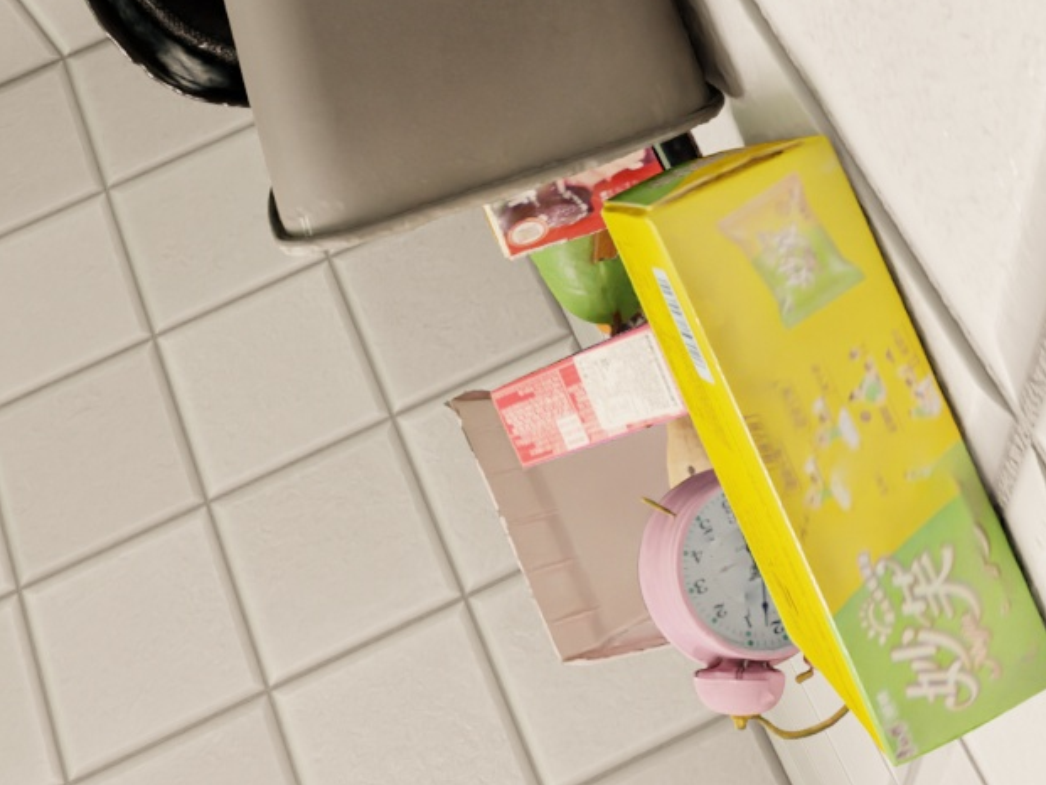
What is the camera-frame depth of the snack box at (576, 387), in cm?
91.8
